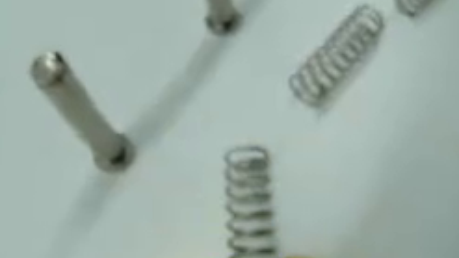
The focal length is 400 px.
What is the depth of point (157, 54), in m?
0.179
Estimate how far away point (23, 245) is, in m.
0.128
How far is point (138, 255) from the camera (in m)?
0.126
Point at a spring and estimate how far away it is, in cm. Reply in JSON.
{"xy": [253, 242], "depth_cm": 12.4}
